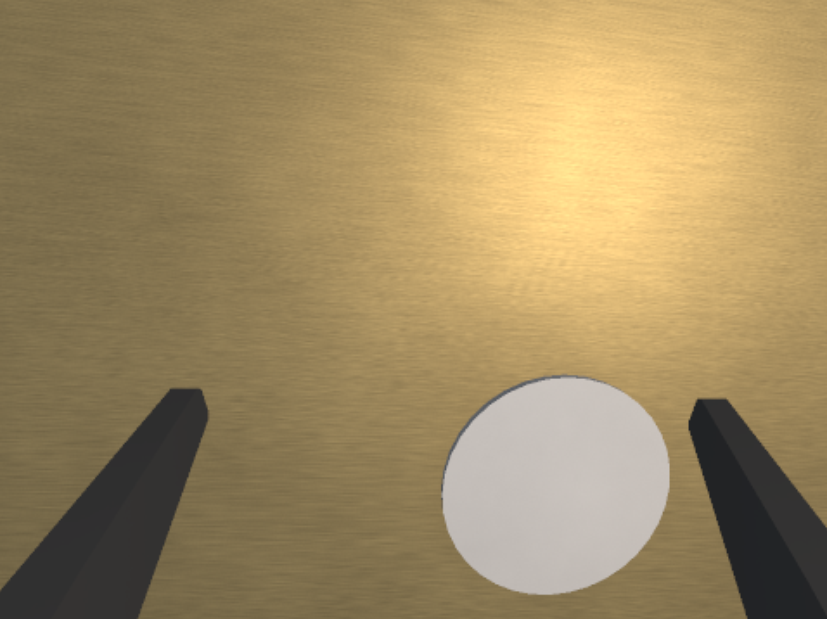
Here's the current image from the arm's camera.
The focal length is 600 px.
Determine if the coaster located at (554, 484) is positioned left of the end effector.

No.

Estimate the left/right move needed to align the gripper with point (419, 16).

12 millimetres left.

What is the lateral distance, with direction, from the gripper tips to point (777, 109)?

120 millimetres right.

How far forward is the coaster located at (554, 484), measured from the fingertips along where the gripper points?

59 millimetres.

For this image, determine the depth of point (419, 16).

201 millimetres.

